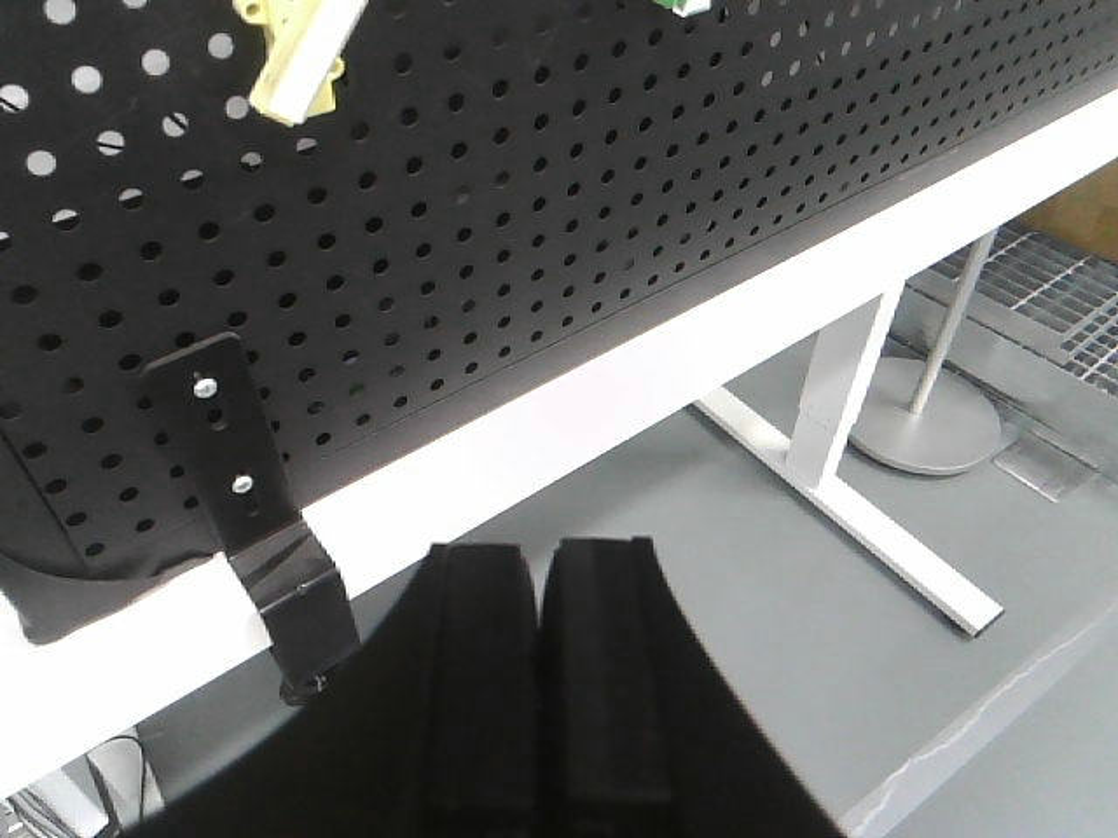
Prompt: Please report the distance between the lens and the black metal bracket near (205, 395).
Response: 26.5 centimeters

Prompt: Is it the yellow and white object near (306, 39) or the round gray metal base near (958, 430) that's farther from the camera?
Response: the round gray metal base

